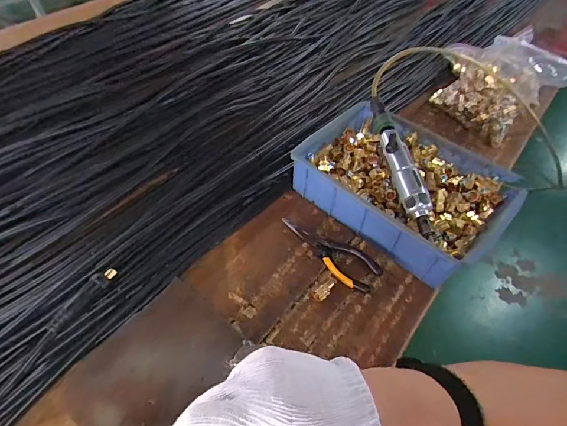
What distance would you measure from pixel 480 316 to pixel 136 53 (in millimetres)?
1470

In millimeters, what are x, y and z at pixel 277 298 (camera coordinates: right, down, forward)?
(-8, 116, 485)

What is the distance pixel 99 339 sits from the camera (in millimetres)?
428

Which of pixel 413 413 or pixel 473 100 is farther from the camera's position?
pixel 473 100

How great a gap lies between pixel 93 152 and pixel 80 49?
0.361 metres

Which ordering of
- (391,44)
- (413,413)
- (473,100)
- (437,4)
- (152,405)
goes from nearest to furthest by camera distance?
1. (413,413)
2. (152,405)
3. (473,100)
4. (391,44)
5. (437,4)

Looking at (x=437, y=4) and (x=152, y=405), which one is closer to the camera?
(x=152, y=405)

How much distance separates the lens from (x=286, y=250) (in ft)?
1.739

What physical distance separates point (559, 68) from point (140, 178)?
0.765 meters

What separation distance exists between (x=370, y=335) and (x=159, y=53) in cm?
76.0

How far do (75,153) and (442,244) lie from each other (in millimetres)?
615

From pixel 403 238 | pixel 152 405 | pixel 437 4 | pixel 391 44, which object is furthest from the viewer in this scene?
pixel 437 4

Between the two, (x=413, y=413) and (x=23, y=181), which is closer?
(x=413, y=413)

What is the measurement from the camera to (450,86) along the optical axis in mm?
732

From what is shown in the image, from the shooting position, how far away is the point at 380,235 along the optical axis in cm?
51.4

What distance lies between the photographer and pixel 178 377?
1.324 feet

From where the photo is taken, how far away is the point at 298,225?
551 millimetres

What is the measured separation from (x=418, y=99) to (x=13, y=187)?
30.51 inches

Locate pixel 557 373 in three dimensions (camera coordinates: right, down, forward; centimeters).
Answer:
(23.9, 13.9, 31.2)

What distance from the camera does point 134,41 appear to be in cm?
86.0

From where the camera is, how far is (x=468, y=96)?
68.6cm

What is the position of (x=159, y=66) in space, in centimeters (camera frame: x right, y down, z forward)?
(-27.8, -32.8, 80.4)

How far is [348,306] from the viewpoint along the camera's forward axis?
0.481 m
